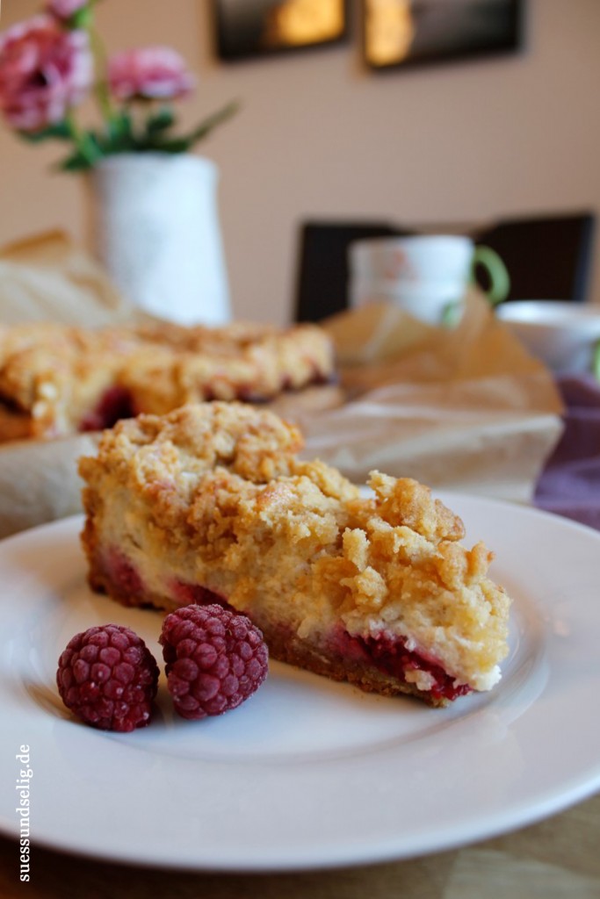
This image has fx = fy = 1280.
Could you tell me the width of the white ceramic vase? (Unit: centimetres) Tell me briefly. -> About 9.8 centimeters, judging by the image.
What size is the white mug seen at column 422, row 274 along its longest edge? (Unit: centimetres) Tell me briefly. -> Looks like 11.9 centimeters.
How far back from the lens is the white mug seen at column 422, row 274? (Unit: centimetres) Tell me briefly. -> About 95.8 centimeters.
